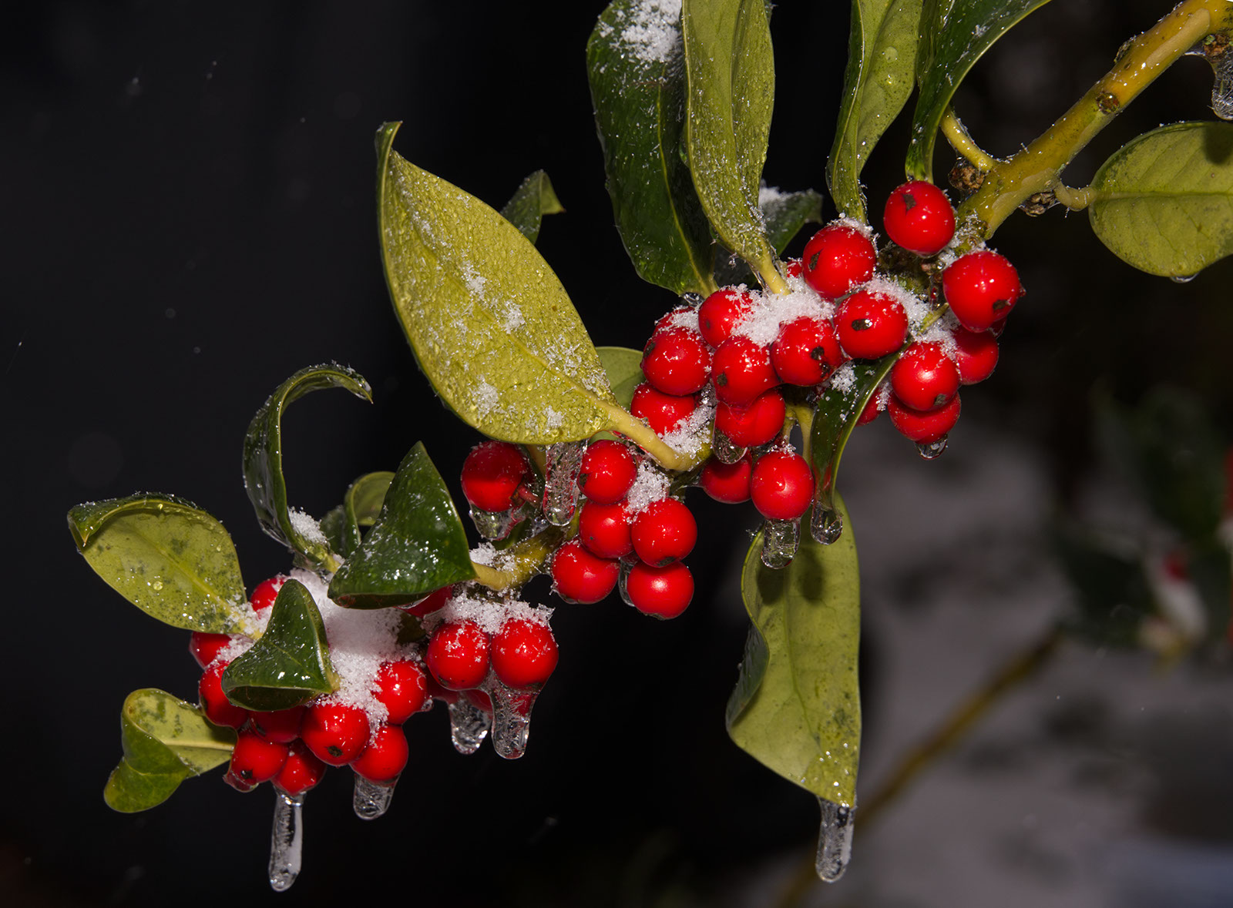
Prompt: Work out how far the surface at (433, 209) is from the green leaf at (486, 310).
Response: ~1.4 centimetres

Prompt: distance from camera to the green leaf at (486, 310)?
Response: ~18.4 centimetres

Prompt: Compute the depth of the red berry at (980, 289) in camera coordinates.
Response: ~18.8 centimetres

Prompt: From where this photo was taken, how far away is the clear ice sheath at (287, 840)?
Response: ~23.5 centimetres

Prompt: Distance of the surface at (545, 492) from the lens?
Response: ~20.8 centimetres

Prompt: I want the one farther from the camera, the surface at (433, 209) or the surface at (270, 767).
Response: the surface at (270, 767)

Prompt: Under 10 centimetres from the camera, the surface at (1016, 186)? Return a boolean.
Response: false

